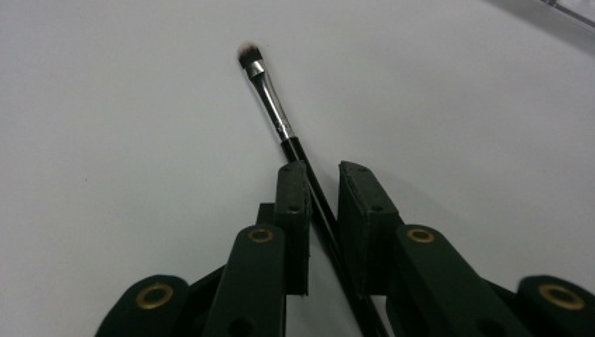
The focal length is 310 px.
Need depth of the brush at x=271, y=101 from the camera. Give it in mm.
126 millimetres
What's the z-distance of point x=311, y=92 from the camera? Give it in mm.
129 millimetres
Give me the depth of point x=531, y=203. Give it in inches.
4.3 inches
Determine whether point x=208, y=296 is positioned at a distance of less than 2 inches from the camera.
no
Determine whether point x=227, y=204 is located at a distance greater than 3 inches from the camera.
yes
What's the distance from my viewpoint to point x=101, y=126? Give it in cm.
12.5 centimetres
